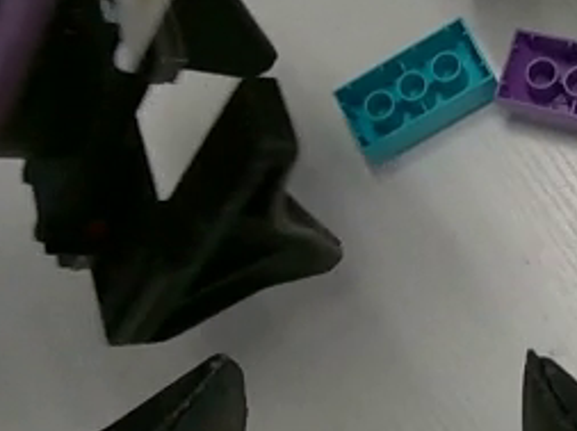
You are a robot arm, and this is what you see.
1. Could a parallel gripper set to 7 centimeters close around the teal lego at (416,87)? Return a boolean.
True
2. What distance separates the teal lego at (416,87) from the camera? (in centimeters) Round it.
Roughly 38 centimeters
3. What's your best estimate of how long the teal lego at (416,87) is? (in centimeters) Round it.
Roughly 7 centimeters
